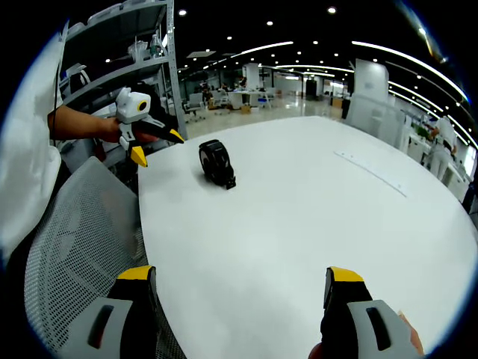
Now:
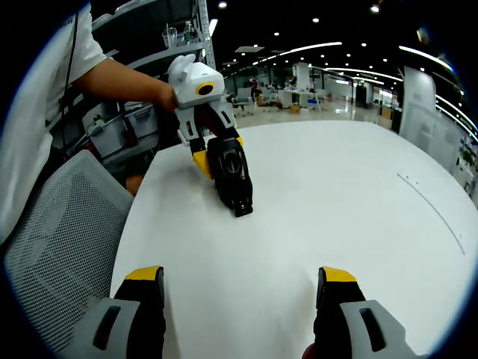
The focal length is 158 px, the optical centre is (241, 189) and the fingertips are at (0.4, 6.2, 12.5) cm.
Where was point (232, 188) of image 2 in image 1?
[222, 172]
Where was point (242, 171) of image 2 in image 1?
[226, 162]
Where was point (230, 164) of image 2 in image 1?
[221, 157]
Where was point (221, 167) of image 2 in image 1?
[215, 160]
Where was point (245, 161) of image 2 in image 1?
[227, 156]
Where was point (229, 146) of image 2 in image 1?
[217, 146]
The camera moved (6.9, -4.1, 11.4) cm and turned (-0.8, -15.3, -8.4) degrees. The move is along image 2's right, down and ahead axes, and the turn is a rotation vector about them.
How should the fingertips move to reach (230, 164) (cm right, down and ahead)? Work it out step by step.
In image 1: (221, 157)
Lens distortion: small
Corrected for the turn = (221, 157) rotated by (0.8, 15.3, 8.4) degrees = (268, 155)
Shift in x = 268 - 230 = 38 px
Pixels from centre = 268 - 241 = 27 px
Depth = (focal length * move right - pixels from centre * move ahead) / shift = (158 * 6.9 - 27 * 11.4) / 38 = (1090.2 - 307.8) / 38 = 782.4 / 38 = 20.6 cm
Right of the camera = (x - centre x) * depth / focal length = (230 - 241) * 20.6 / 158 = -1.4 cm
Down from the camera = (y - centre y) * depth / focal length = (164 - 189) * 20.6 / 158 = -3.3 cm
Offset = (right, down, depth) - fingertips = (-1.4, -3.3, 20.6) - (0.4, 6.2, 12.5) = (-1.8, -9.5, 8.1) cm
Would closing now pinch that exact spot? no
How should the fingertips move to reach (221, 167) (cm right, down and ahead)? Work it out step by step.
In image 1: (215, 160)
Lens distortion: small
Corrected for the turn = (215, 160) rotated by (0.8, 15.3, 8.4) degrees = (262, 157)
Shift in x = 262 - 221 = 41 px
Pixels from centre = 262 - 241 = 21 px
Depth = (focal length * move right - pixels from centre * move ahead) / shift = (158 * 6.9 - 21 * 11.4) / 41 = (1090.2 - 239.4) / 41 = 850.8 / 41 = 20.8 cm
Right of the camera = (x - centre x) * depth / focal length = (221 - 241) * 20.8 / 158 = -2.6 cm
Down from the camera = (y - centre y) * depth / focal length = (167 - 189) * 20.8 / 158 = -2.9 cm
Offset = (right, down, depth) - fingertips = (-2.6, -2.9, 20.8) - (0.4, 6.2, 12.5) = (-3.0, -9.1, 8.3) cm
Would closing now pinch that exact spot? no
